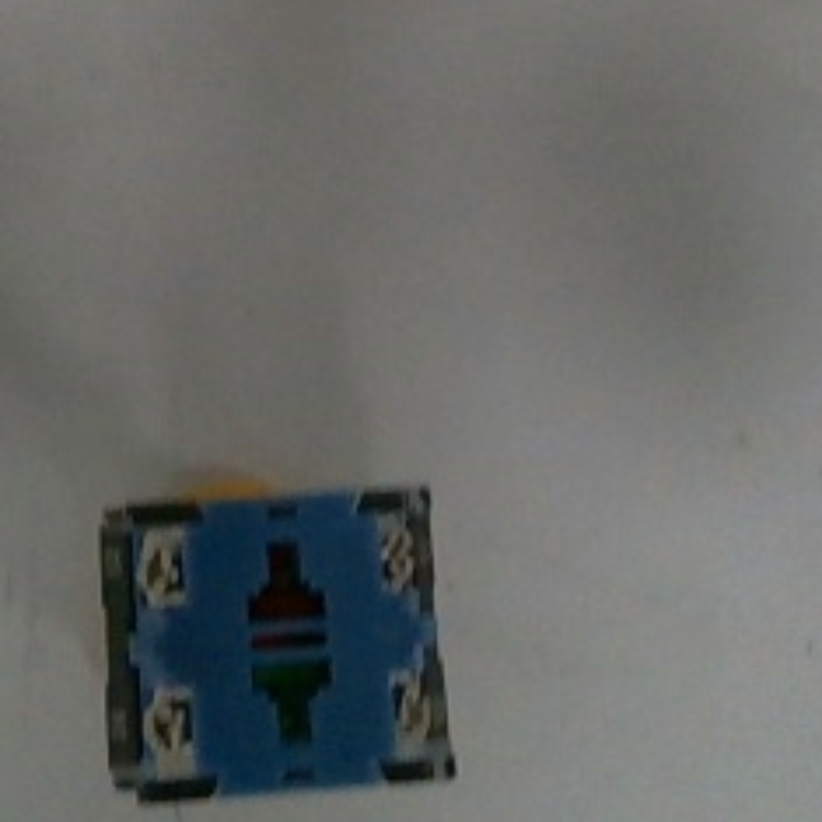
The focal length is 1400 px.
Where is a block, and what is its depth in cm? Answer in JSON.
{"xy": [274, 655], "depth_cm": 13.9}
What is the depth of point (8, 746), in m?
0.206
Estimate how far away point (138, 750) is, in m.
0.140
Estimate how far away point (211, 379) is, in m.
0.222
